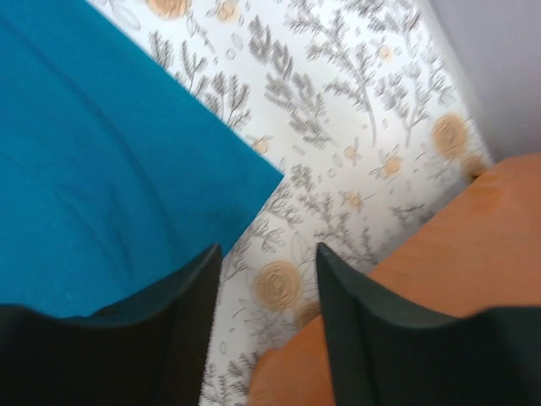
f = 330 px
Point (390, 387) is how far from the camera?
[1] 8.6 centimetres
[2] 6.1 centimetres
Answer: 2
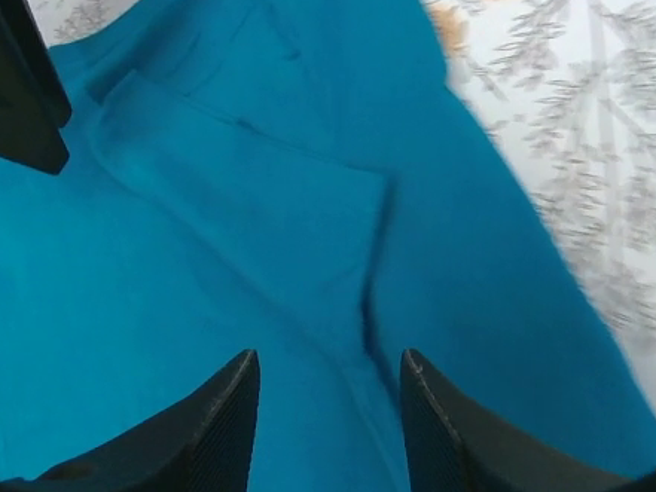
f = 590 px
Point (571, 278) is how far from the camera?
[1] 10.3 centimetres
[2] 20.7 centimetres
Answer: 2
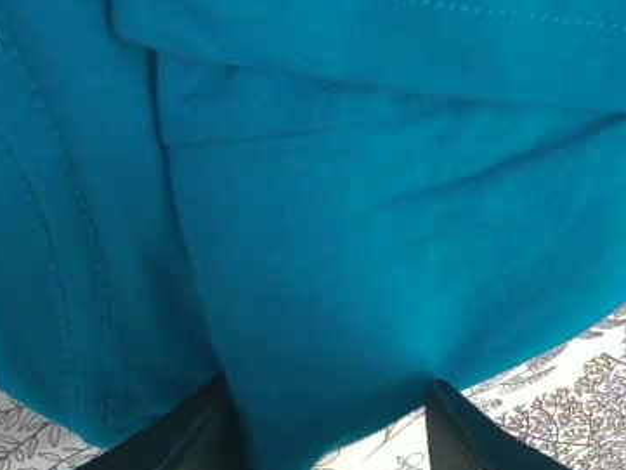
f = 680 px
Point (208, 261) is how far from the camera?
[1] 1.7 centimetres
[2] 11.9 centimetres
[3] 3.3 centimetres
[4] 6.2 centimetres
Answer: 2
